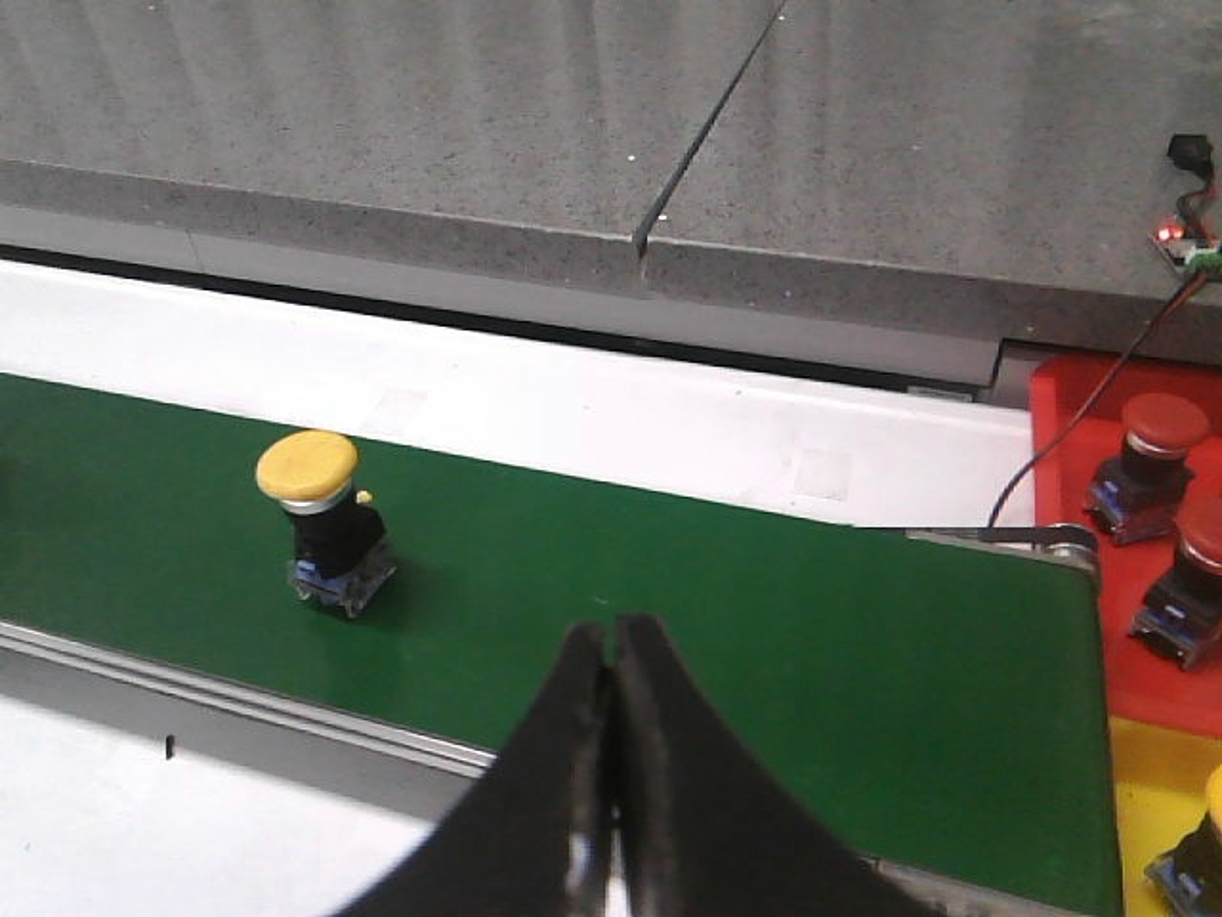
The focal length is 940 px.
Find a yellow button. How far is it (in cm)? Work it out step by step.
Position in the image: (308, 467)
Edge pixels: (256, 466), (356, 466)
Size in pixels = 356 - 256 = 100 px
Real size ~ 3.7 cm
Distance = focal length * real size / size in pixels = 940 * 3.7 / 100 = 34.8 cm
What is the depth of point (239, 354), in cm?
66.8
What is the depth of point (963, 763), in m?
0.334
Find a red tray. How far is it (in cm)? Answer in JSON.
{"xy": [1148, 686], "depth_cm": 42.9}
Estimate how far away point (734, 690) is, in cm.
36.1
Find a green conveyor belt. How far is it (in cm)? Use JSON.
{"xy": [913, 686], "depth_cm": 35.8}
